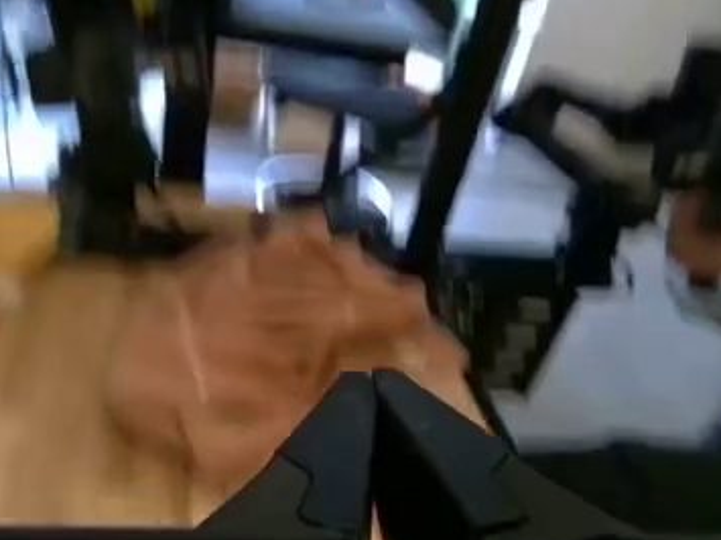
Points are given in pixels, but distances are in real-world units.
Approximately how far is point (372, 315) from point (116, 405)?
0.280 m

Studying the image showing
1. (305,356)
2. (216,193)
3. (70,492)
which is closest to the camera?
(70,492)

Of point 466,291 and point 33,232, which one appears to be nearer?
point 33,232

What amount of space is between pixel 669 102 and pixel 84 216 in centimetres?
78.1

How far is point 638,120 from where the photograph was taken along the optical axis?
3.215 feet

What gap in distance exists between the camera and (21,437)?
0.480m

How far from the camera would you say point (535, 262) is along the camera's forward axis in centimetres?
99.2

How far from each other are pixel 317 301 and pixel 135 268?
0.204 m

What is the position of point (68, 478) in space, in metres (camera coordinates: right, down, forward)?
(-0.216, 0.154, 0.462)

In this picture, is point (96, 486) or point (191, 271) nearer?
point (96, 486)

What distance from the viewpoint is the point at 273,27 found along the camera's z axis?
1.010 m

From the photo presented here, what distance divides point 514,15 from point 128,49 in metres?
0.356

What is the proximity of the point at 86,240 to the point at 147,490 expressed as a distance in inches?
13.07

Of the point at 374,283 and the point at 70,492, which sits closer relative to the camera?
the point at 70,492

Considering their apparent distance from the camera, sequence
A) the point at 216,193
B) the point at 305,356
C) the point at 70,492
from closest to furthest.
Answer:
the point at 70,492, the point at 305,356, the point at 216,193

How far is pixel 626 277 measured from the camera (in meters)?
1.052

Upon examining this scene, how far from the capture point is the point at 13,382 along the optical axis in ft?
1.711

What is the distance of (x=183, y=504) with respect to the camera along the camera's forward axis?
1.539ft

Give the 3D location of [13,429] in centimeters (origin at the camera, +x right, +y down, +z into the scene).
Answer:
(-27.1, 12.4, 48.3)

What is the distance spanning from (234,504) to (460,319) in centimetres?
90.6

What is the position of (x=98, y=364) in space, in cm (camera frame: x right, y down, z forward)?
(-23.5, 8.4, 56.5)

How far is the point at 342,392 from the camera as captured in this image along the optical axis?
0.093 meters

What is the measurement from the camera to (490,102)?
678mm
